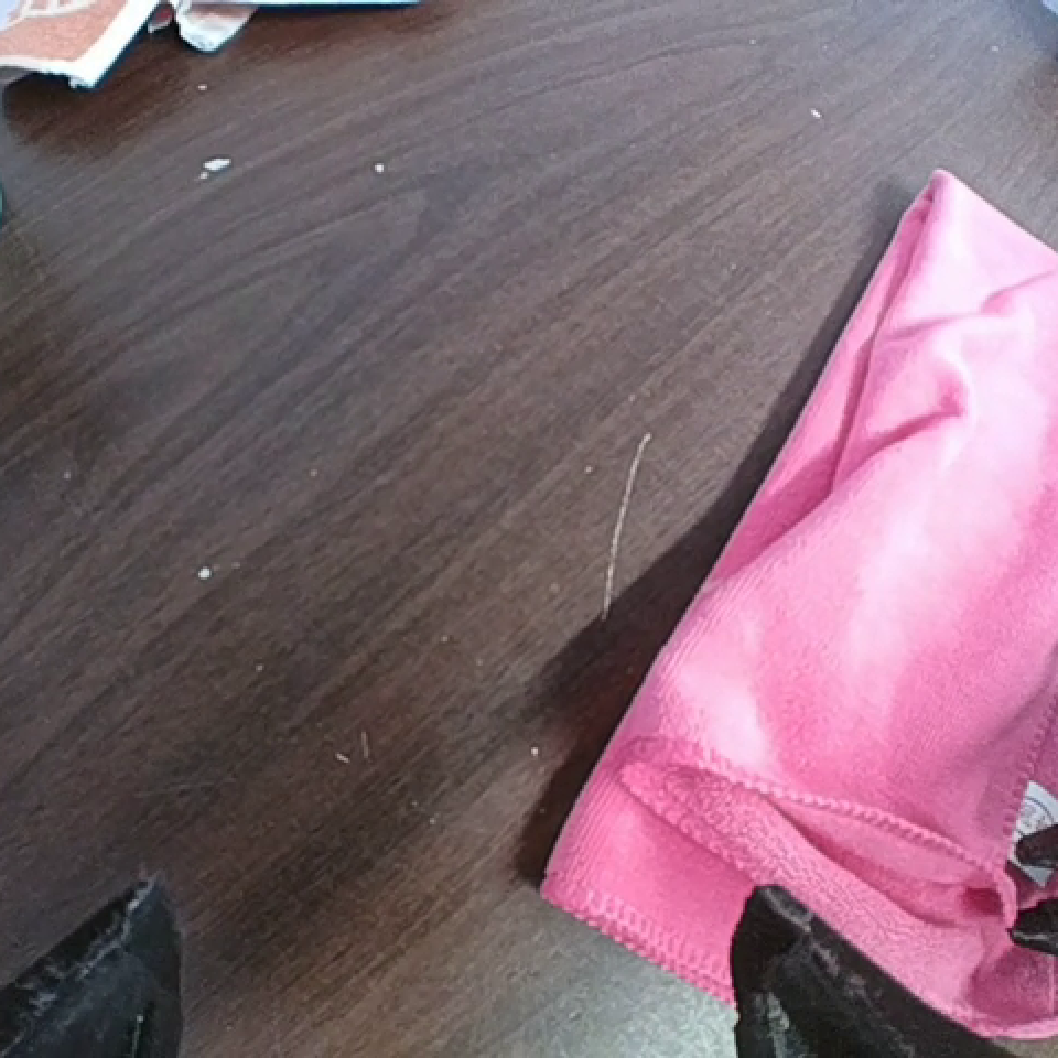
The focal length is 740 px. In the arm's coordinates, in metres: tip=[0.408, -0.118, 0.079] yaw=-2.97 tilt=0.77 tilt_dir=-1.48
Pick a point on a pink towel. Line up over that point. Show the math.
Pink towel: pixel (898, 644)
Spot straight below the gripper: (433, 886)
Error right in the picture ≈ 0.116 m
Error up in the picture ≈ 0.052 m
Picture right, in the arm's axes = (cos(yaw), sin(yaw)) = (cos(-2.97), sin(-2.97)) = (-0.985, -0.171)
Picture up, in the arm's axes = (-sin(yaw), cos(yaw)) = (0.171, -0.985)
Move = error right · picture right + error up · picture up = 0.116 · (-0.985, -0.171) + 0.052 · (0.171, -0.985) = (-0.105, -0.071) m
Target = tip + move = (0.408, -0.118) + (-0.105, -0.071) = (0.303, -0.189) m
Length of the move = √((-0.105)² + (-0.071)²) = 0.127 m
Lined up to begin with (within 0.02 m)? 0.127 ≥ 0.02, so no
